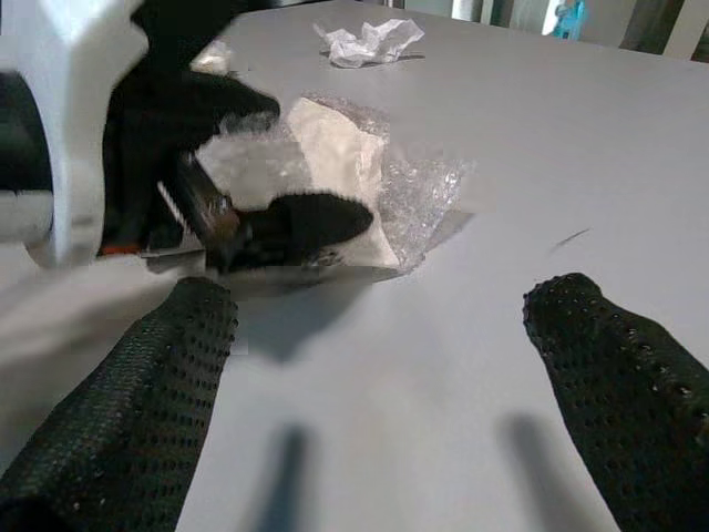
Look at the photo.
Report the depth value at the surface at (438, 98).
approximately 410 millimetres

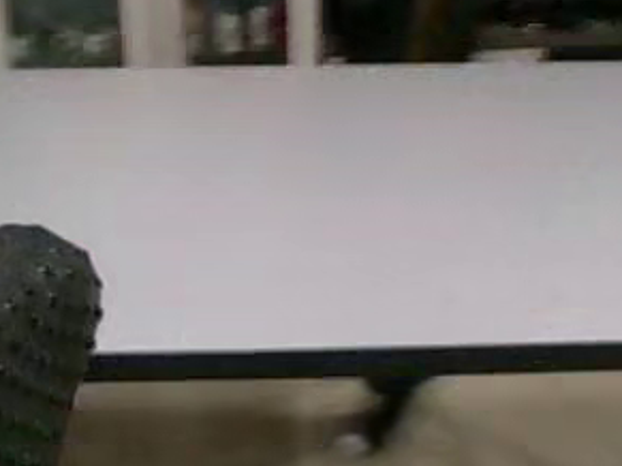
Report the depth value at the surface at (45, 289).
approximately 89 millimetres

